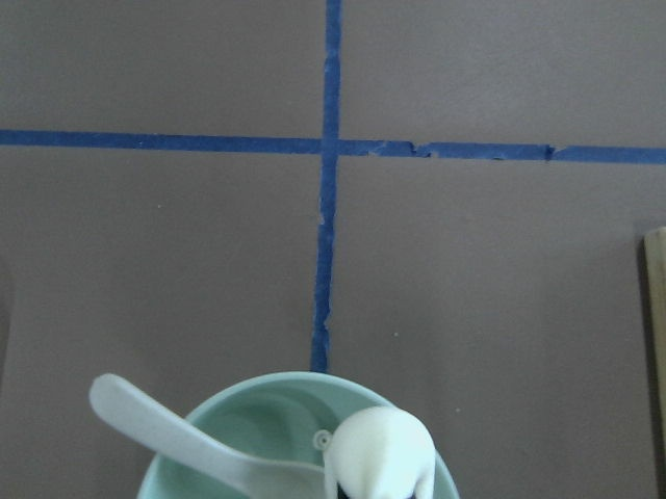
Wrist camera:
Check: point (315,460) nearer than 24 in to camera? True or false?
True

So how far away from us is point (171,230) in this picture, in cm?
27.9 cm

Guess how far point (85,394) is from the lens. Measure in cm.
26.3 cm

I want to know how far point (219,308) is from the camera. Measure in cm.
27.0 cm

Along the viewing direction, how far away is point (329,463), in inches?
6.2 in

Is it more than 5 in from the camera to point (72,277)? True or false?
True

